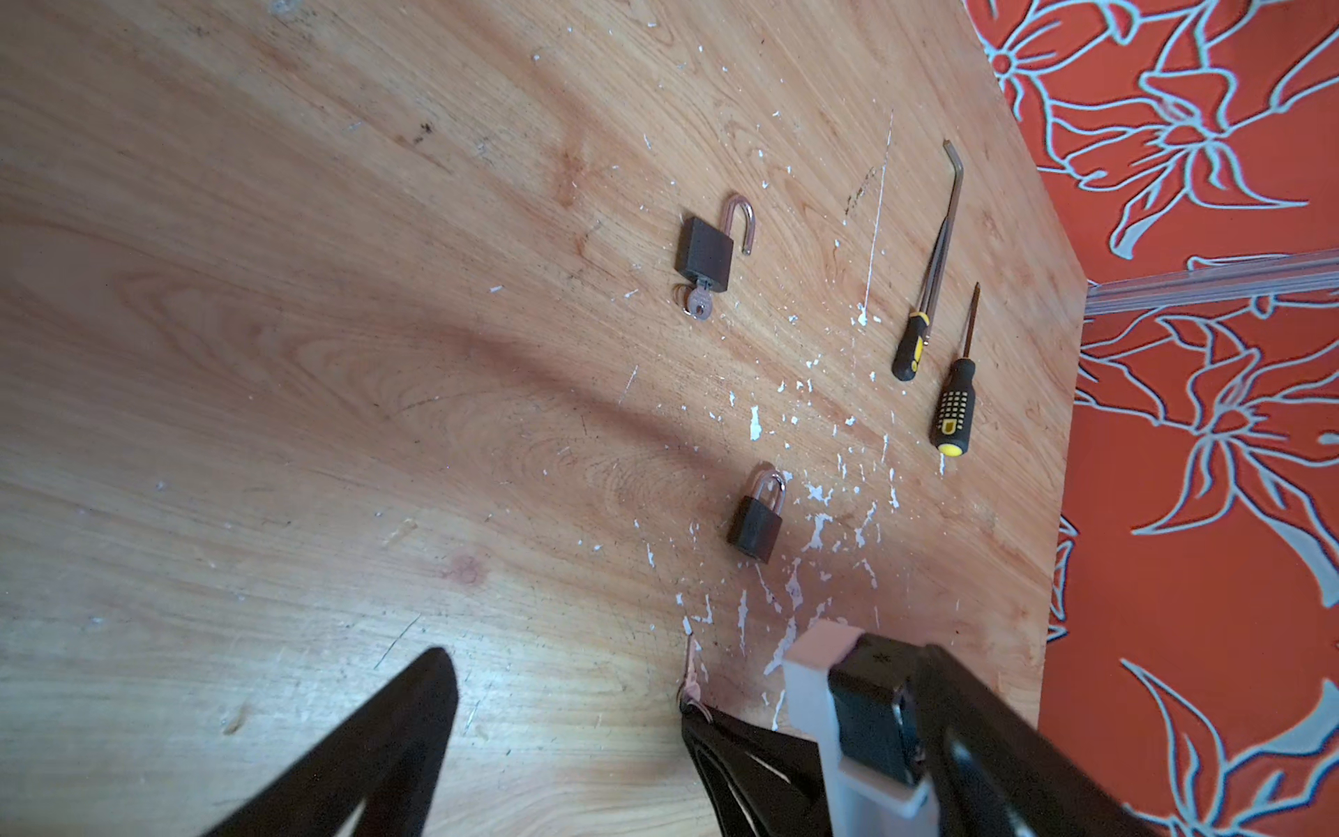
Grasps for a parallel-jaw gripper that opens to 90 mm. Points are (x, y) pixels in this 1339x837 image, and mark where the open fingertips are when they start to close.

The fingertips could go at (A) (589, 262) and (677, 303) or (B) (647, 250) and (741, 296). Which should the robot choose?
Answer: B

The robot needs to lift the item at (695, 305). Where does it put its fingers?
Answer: [[659, 257], [732, 291]]

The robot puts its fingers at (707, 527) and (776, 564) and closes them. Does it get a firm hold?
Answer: Yes

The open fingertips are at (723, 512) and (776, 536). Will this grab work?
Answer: Yes

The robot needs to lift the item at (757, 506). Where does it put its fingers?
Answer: [[709, 501], [786, 552]]

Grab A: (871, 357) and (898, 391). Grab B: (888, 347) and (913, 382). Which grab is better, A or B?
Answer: B

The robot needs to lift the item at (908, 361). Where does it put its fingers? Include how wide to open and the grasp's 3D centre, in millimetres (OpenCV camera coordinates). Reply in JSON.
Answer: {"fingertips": [[895, 328], [928, 364]], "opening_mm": 63, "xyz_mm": [200, -45, 405]}

